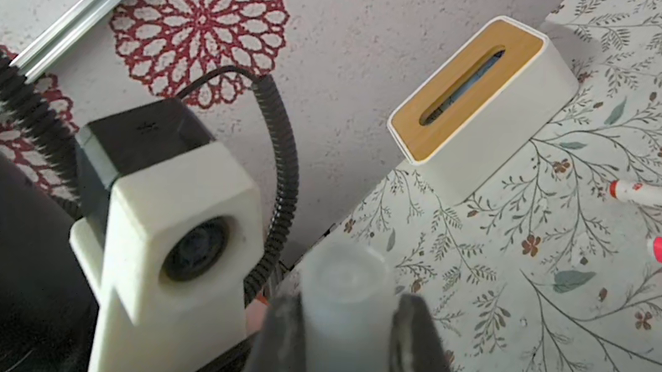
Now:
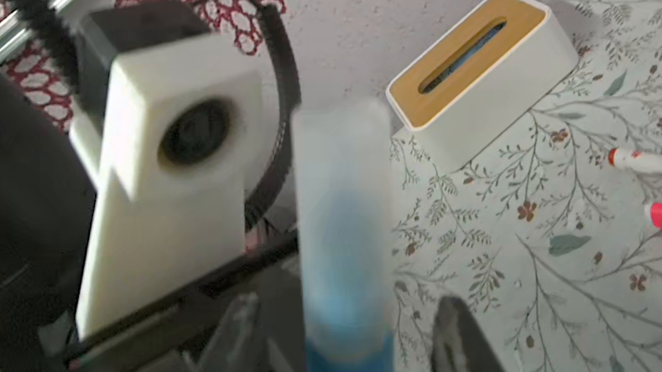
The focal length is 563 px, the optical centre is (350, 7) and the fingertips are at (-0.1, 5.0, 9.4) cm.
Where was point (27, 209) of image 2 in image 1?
[29, 297]
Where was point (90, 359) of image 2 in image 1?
out of view
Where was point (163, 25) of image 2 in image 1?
[160, 132]
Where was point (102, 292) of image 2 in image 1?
out of view
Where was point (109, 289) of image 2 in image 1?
out of view
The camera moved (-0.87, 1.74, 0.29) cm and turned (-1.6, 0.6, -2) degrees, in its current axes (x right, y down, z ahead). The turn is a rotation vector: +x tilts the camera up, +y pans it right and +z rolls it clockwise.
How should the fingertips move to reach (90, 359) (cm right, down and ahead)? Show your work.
Same point in image 1: out of view, so can't triangulate
Depth ~ 14.4 cm
Right of the camera ~ -6.7 cm
Down from the camera ~ 8.5 cm
From the fingertips = (right, down, depth) - fingertips = (-6.7, 8.5, 14.4) - (-0.1, 5.0, 9.4) = (-6.6, 3.5, 5.0) cm
Would the fingertips close on that exact spot? no
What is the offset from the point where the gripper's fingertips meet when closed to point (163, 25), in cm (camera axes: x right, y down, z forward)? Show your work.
Same point in image 1: (160, 132)
Lens distortion: small, but non-square pixels can throw off triangulation
Depth ~ 14.6 cm
Right of the camera = (x - centre x) * depth / focal length = (163 - 350) * 14.6 / 563 = -4.8 cm
Down from the camera = (y - centre y) * depth / focal length = (25 - 7) * 14.6 / 563 = 0.5 cm
From the fingertips = (right, down, depth) - fingertips = (-4.8, 0.5, 14.6) - (-0.1, 5.0, 9.4) = (-4.7, -4.5, 5.2) cm
Would the fingertips close on that exact spot? no
